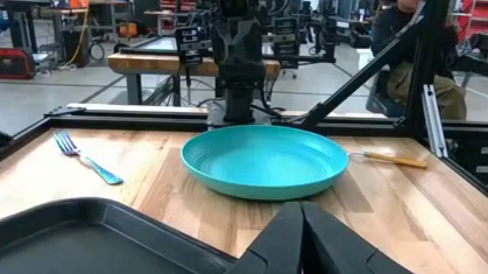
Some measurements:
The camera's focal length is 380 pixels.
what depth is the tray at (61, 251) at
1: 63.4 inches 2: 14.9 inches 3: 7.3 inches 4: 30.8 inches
2: 14.9 inches
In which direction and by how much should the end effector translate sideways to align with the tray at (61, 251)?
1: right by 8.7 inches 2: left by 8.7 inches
2: left by 8.7 inches
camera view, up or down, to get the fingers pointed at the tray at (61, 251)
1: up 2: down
2: down
